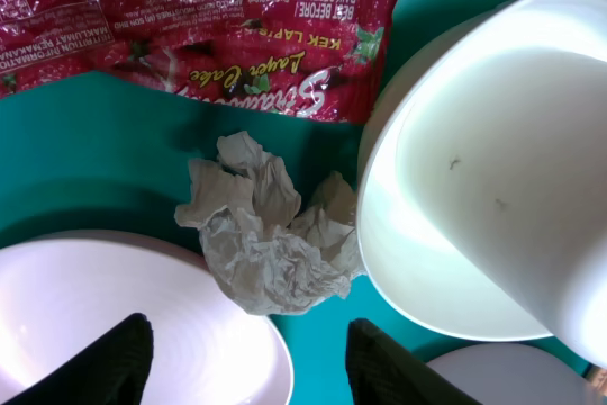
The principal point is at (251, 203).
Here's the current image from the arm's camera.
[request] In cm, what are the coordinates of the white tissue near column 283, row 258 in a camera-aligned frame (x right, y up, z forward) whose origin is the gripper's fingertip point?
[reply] (1.2, 1.5, 3.2)
